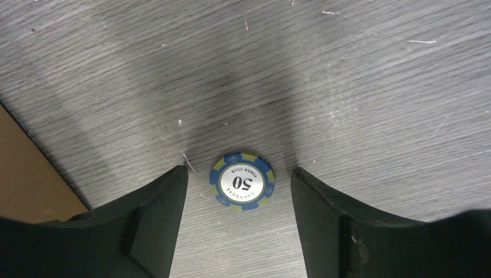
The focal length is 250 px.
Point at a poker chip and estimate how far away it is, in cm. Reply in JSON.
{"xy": [241, 175], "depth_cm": 15.2}
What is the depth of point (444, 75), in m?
0.13
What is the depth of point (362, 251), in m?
0.06
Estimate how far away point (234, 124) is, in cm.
14.2
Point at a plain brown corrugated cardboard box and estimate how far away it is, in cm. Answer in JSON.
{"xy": [38, 199], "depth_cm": 14.1}
